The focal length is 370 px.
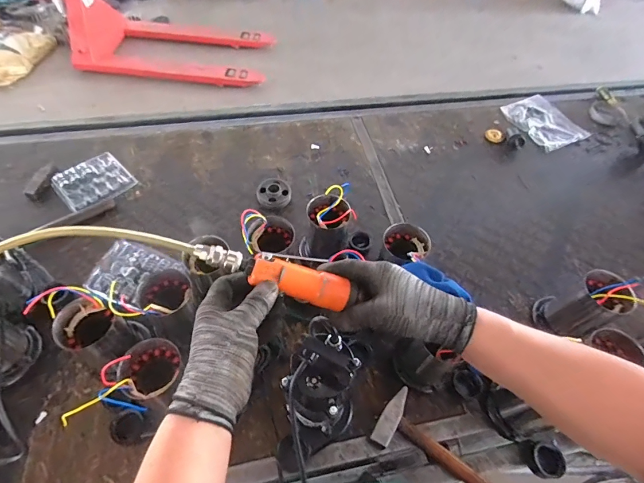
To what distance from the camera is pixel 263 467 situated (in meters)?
0.629

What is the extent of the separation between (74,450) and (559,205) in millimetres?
1280

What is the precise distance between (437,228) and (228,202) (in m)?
0.567

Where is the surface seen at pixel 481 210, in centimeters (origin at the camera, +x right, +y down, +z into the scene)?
(45.1, -8.8, 103.9)

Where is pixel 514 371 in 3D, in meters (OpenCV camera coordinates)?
(0.203, 0.137, 0.388)

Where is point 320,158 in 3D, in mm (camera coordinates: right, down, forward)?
(-5, -248, 1093)

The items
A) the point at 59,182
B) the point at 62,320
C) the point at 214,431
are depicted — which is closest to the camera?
the point at 214,431

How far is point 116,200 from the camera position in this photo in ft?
3.101

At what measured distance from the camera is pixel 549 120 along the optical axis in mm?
1282

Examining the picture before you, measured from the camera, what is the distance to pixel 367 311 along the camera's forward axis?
0.407m

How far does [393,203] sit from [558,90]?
2.926ft

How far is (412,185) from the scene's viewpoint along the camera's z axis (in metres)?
1.064

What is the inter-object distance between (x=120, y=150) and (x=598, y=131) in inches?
61.14

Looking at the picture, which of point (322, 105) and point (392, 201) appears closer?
point (392, 201)

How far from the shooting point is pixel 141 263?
0.826 meters

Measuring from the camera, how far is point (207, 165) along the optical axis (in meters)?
1.056

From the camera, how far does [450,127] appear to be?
124.2 cm

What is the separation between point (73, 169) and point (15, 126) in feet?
1.126

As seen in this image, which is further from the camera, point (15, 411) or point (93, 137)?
point (93, 137)

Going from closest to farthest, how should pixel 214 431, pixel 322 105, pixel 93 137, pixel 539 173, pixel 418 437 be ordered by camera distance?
1. pixel 214 431
2. pixel 418 437
3. pixel 93 137
4. pixel 539 173
5. pixel 322 105

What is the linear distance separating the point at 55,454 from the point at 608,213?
141.6 cm

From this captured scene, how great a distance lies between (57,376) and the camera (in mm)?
696

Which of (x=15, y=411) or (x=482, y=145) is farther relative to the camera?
(x=482, y=145)
